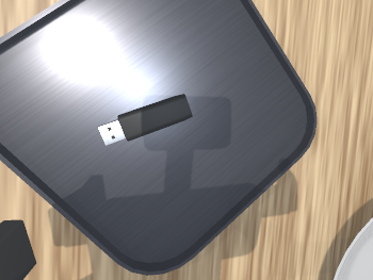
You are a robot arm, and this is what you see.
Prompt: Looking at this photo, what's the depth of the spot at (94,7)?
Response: 7 in

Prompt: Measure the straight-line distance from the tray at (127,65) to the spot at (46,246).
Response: 5 in

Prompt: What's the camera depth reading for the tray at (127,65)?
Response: 7 in

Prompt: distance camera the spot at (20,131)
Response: 7 in

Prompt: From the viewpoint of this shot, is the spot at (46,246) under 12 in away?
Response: yes

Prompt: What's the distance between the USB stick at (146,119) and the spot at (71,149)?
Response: 2 in

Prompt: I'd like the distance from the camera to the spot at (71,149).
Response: 7 in

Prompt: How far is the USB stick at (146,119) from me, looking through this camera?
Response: 7 in

